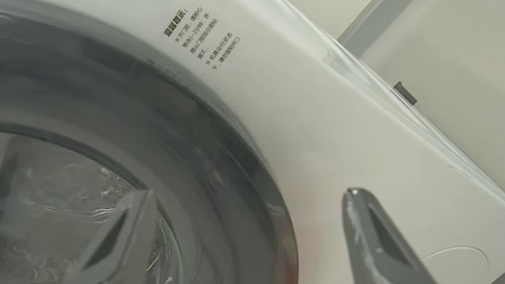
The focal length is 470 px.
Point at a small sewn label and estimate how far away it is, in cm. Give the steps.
Position in the image: (194, 28)
Edges: (174, 13), (229, 55)
Size in pixels = √((229 − 174)² + (55 − 13)²) = 69 px
Actual size ≈ 4.7 cm
Depth = focal length × actual size ÷ size in pixels = 470 × 4.7 ÷ 69 = 32.0 cm
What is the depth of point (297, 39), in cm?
34.9
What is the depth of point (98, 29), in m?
0.31
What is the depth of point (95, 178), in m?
0.40
